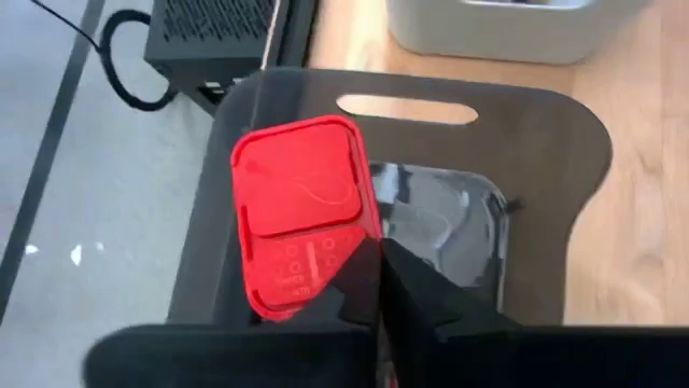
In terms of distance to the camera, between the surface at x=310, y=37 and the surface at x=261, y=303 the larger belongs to the surface at x=310, y=37.
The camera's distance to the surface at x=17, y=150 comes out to 122.7 centimeters.
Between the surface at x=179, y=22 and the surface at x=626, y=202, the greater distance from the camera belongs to the surface at x=179, y=22.
